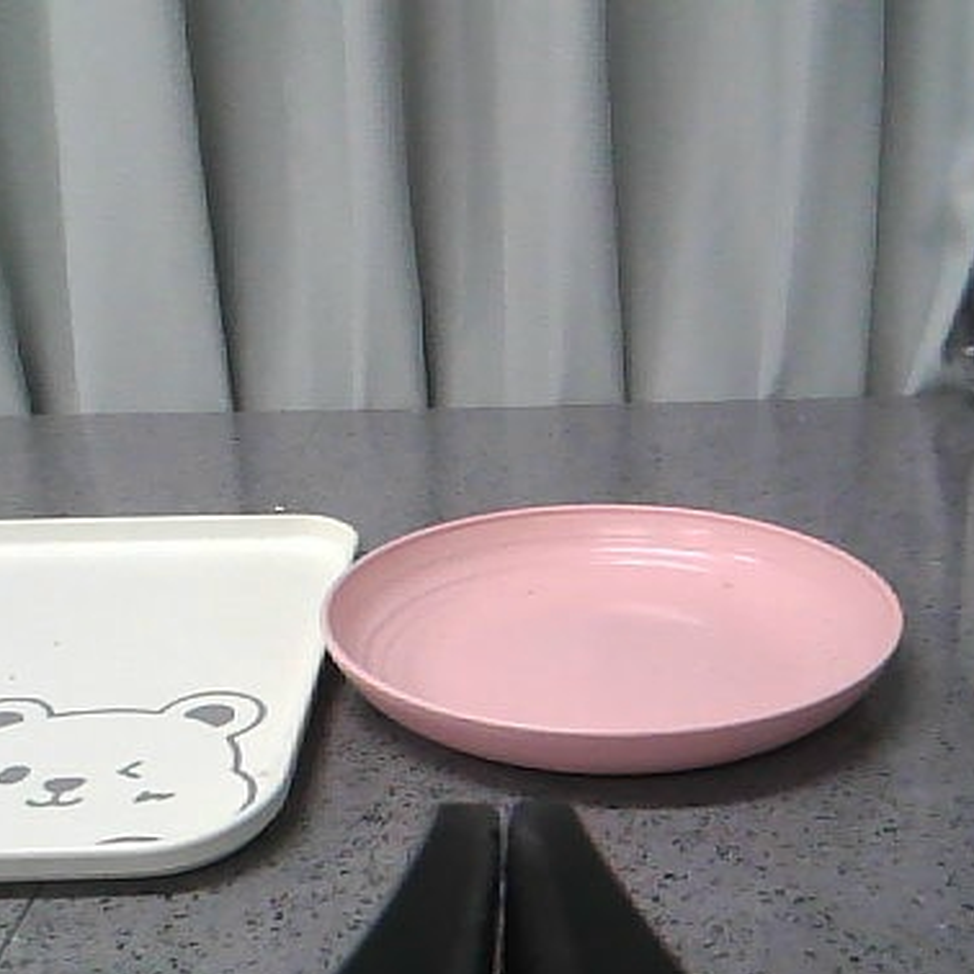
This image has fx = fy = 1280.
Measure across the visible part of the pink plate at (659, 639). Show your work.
True span ≈ 18.4 cm
Edges: (325, 639), (897, 639)
Span in the image = 897 - 325 = 572 px
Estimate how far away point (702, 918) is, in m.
0.319
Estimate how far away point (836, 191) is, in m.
0.778
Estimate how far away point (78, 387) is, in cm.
83.3
